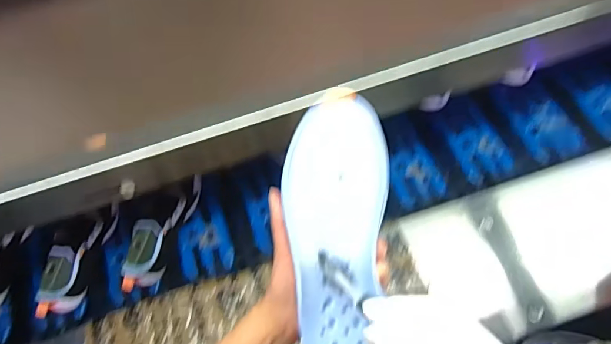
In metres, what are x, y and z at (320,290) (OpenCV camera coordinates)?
(0.013, 0.108, 0.412)

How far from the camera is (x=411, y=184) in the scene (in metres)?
0.868

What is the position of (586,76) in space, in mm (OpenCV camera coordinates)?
(552, -187, 938)

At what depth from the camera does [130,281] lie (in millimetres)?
726

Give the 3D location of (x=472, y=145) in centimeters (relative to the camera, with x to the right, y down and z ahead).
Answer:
(32.0, -5.1, 89.7)

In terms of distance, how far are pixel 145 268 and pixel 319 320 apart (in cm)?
43.5

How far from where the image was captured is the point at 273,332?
16.80 inches

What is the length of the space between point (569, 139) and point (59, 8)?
90.0 centimetres

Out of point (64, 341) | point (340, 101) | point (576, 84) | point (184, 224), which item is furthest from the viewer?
point (576, 84)

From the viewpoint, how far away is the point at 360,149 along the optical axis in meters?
0.413

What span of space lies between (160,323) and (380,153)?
0.523m

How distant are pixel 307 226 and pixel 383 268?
3.05 inches

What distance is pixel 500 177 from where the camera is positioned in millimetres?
890

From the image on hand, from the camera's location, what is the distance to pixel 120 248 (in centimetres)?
81.3

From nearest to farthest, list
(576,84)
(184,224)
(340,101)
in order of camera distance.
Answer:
(340,101), (184,224), (576,84)

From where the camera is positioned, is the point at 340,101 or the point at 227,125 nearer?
the point at 340,101

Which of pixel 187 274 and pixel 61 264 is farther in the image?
pixel 187 274

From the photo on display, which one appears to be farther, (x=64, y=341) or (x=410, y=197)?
(x=410, y=197)

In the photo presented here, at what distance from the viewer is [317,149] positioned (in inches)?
16.41

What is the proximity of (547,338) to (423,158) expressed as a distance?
15.37 inches

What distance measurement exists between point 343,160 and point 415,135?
0.542 m

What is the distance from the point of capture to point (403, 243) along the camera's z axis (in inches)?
31.09

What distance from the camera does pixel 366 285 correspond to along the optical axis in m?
0.406
